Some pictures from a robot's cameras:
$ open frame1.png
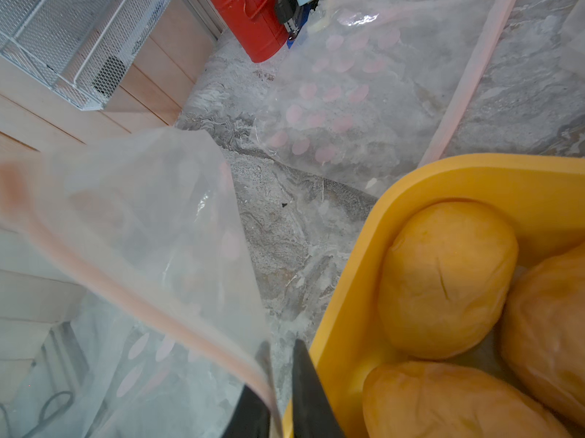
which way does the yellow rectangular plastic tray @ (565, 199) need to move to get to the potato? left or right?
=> left
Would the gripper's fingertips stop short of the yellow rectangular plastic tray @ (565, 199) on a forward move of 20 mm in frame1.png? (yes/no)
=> yes
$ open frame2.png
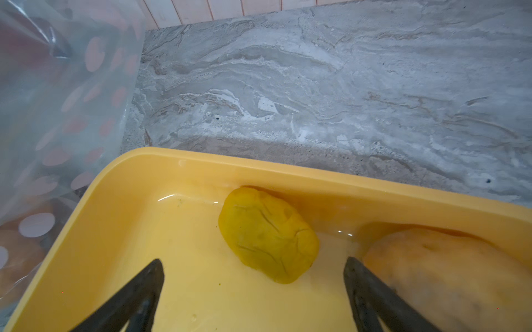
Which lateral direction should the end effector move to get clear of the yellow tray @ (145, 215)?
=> right
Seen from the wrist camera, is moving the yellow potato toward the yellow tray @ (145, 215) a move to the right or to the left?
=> left
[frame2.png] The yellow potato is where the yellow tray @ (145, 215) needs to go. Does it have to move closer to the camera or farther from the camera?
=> closer
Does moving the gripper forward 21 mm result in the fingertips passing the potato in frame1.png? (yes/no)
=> no
